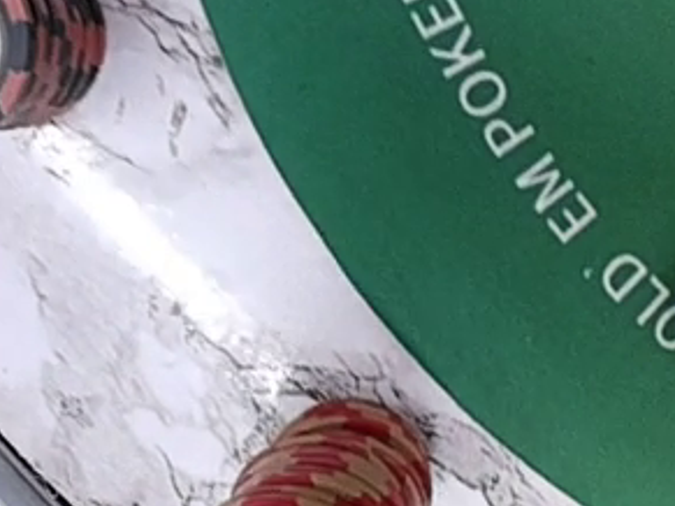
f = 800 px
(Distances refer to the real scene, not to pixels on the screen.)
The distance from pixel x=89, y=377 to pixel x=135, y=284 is 2.9 cm.
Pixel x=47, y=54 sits 15.4 cm from the camera.
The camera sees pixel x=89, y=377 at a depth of 19.9 cm.
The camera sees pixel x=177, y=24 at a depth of 18.0 cm.
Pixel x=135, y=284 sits 19.3 cm from the camera.
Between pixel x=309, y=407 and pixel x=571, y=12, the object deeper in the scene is pixel x=309, y=407.
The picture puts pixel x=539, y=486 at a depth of 19.1 cm.
